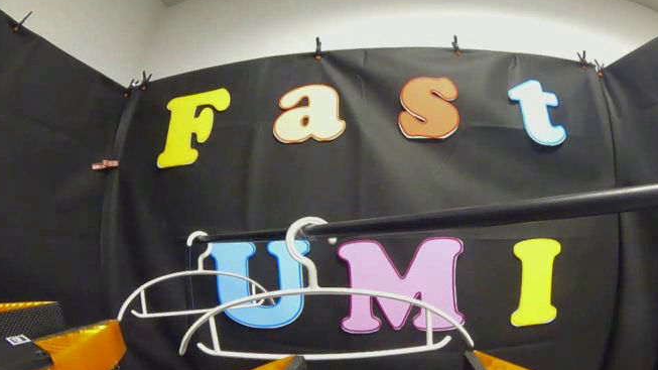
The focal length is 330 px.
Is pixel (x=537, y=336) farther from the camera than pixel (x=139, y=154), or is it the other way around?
Pixel (x=139, y=154)
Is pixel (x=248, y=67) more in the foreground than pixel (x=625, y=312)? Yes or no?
No
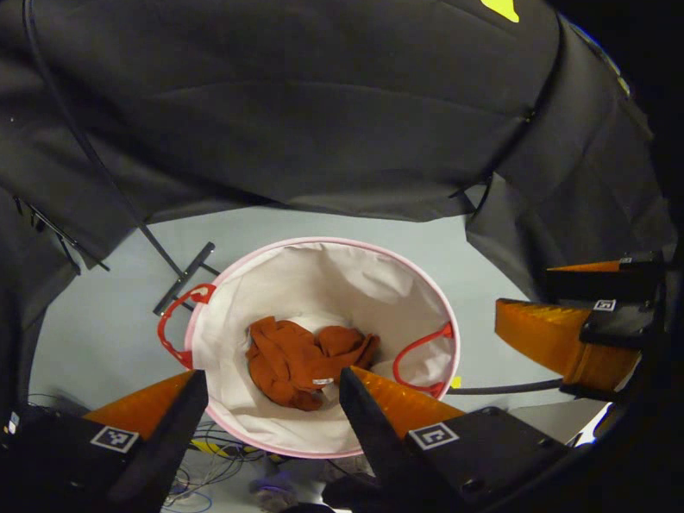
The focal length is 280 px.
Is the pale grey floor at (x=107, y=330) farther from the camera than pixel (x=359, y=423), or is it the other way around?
The pale grey floor at (x=107, y=330)
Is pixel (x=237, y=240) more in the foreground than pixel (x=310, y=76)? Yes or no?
No
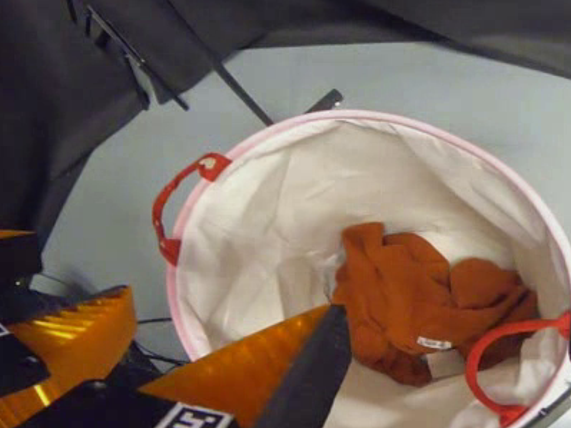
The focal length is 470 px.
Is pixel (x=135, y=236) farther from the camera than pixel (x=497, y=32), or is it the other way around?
Pixel (x=135, y=236)
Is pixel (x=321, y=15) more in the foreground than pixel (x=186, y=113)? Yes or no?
Yes
